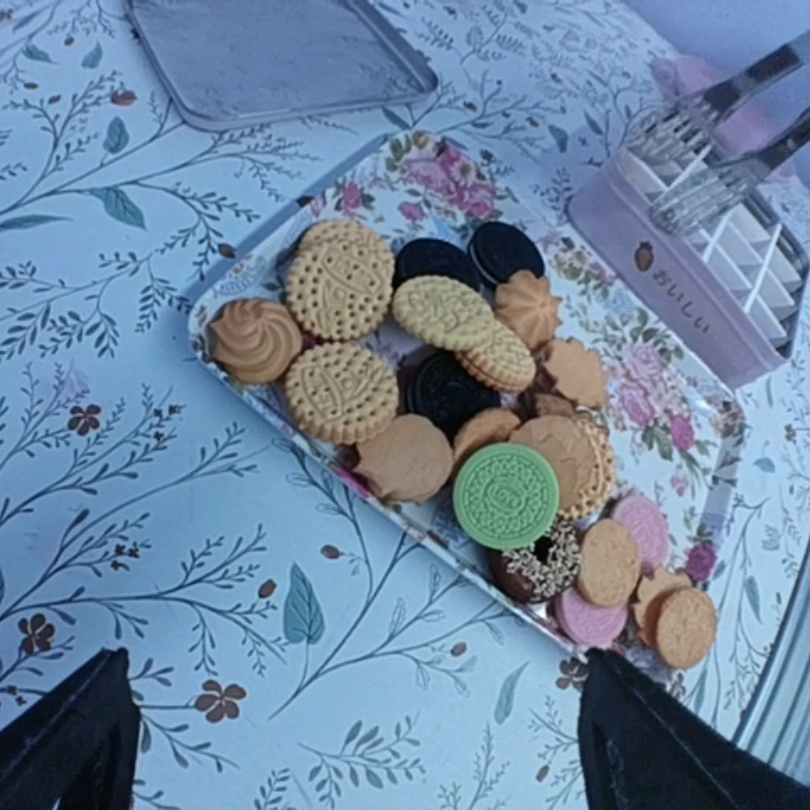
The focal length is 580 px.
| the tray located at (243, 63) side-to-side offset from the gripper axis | Left by 0.07m |
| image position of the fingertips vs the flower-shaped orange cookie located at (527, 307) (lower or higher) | Lower |
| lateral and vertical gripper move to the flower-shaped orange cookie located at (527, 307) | Right by 0.09m; up by 0.00m |
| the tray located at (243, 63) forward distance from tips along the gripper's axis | 0.33m |
